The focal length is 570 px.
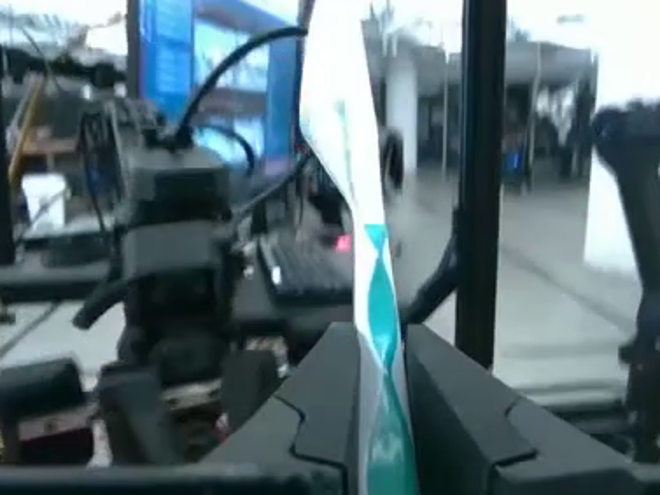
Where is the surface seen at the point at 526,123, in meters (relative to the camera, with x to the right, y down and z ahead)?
(1.875, -1.187, 5.425)

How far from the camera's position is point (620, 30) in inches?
168.49

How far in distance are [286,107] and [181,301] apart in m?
1.15

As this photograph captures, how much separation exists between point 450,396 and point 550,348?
3.25m

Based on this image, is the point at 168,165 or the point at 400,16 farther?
the point at 400,16

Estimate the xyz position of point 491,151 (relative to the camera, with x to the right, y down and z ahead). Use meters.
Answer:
(0.162, -0.097, 0.571)

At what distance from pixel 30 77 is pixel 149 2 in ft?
1.14

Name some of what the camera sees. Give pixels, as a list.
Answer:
- slim utensil [359, 280]

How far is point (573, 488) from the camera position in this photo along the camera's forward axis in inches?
1.89

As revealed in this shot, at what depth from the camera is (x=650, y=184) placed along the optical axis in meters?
0.66

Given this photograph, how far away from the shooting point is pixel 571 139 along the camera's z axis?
540.3 cm

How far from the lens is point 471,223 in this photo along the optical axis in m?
0.59

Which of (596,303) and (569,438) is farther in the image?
(596,303)

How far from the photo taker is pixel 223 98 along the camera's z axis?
107.9 cm

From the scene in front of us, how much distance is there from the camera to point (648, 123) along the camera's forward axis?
0.65 m

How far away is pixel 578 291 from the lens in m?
3.96

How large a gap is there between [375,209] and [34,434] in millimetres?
246

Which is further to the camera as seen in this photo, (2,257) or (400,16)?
(400,16)
